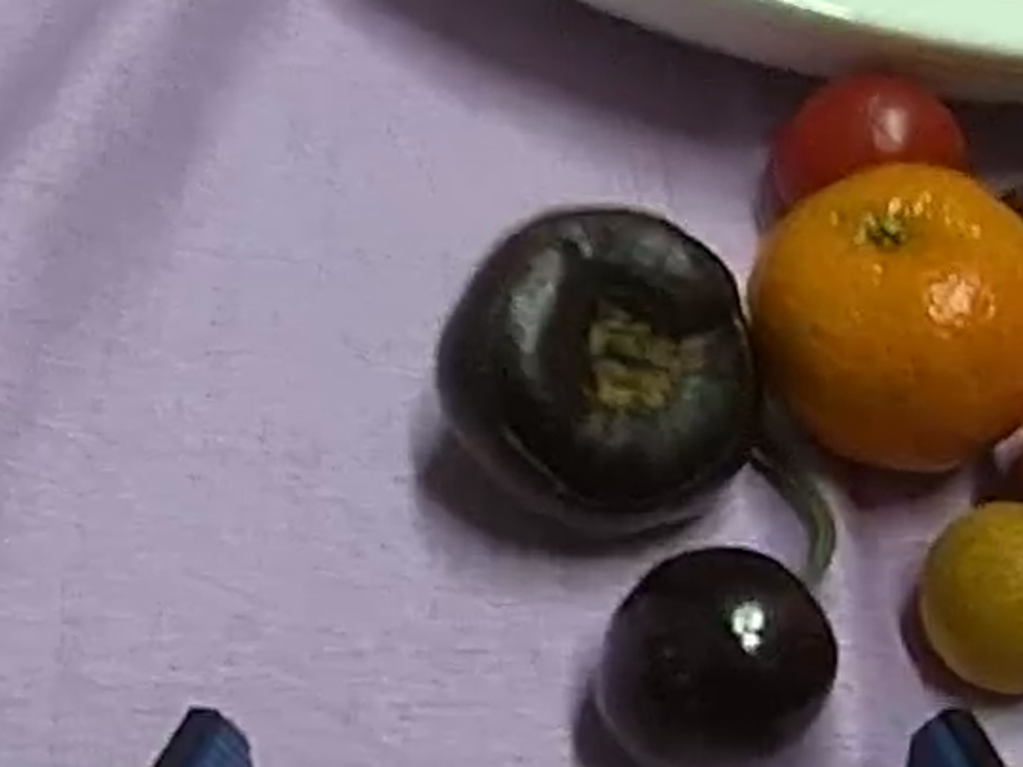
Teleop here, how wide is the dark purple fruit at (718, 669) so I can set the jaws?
2.7cm
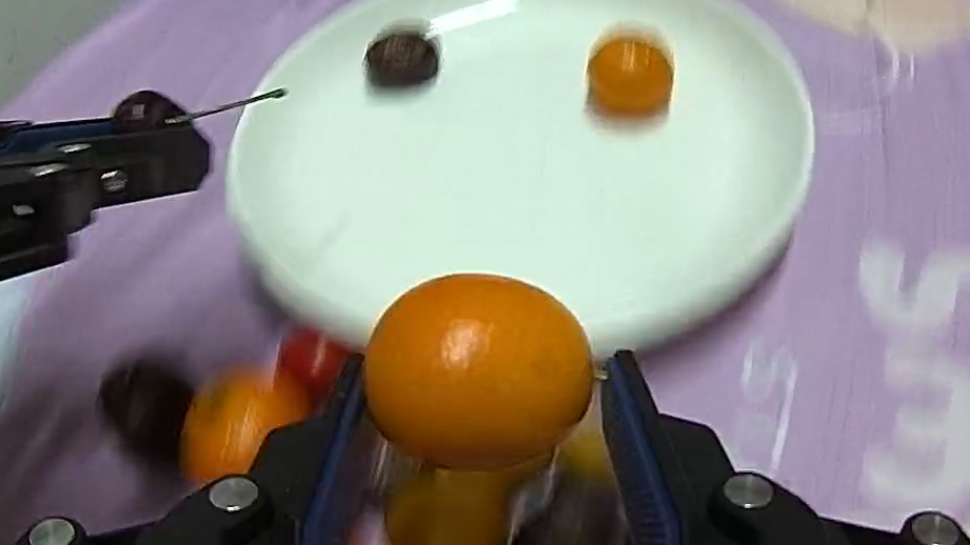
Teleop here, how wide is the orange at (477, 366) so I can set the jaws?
3.9cm
